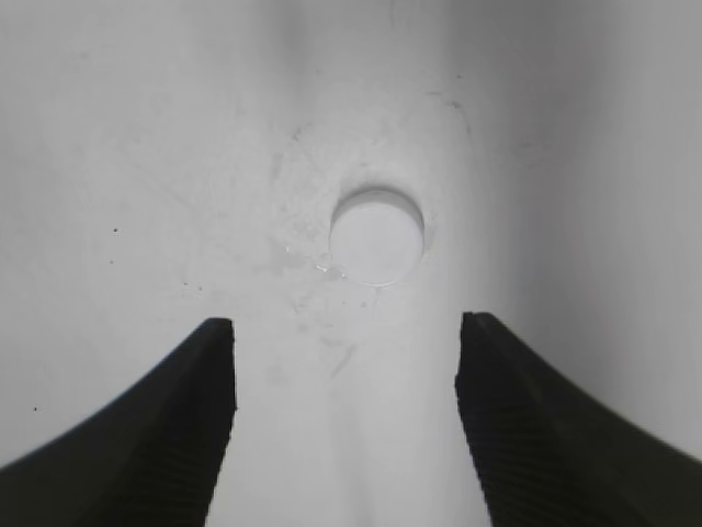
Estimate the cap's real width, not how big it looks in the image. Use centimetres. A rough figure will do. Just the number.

4

